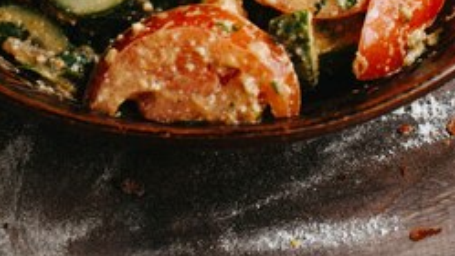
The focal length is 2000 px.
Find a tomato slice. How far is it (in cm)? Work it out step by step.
Position in the image: (196, 70)
Edge pixels: (97, 66), (295, 74)
Apparent size = sqrt((295 - 97)^2 + (74 - 66)^2) = 198 px
Actual size ≈ 6.0 cm
Distance from the camera = focal length * actual size / apparent size = 2000 * 6.0 / 198 = 60.6 cm
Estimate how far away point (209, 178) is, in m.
0.64
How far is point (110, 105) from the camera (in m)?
0.60
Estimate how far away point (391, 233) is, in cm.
62.4
